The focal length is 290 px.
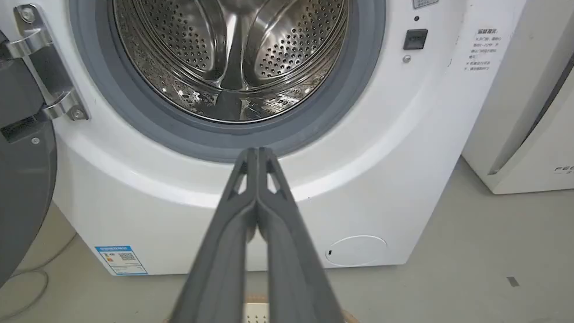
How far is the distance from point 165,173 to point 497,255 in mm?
709

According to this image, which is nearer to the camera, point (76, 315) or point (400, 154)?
point (400, 154)

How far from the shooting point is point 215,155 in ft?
1.337

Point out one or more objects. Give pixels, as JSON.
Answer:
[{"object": "shiny drum", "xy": [236, 24]}]

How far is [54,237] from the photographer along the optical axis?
0.686 metres

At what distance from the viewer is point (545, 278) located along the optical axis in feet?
2.018

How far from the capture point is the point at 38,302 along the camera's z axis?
566 mm

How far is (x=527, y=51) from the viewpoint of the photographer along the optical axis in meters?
0.599

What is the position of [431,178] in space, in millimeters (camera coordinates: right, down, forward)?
(212, 25, 439)

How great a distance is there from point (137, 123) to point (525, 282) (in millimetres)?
786

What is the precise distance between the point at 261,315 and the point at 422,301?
332 millimetres

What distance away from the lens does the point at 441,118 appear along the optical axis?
36.5 cm

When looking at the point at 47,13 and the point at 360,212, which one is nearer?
the point at 47,13

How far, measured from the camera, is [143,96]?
0.383 metres

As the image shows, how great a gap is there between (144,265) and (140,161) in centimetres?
27.3

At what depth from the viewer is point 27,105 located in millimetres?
267

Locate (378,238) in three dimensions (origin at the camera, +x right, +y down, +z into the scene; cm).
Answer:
(16.4, 13.9, 54.0)

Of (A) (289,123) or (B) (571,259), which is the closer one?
(A) (289,123)
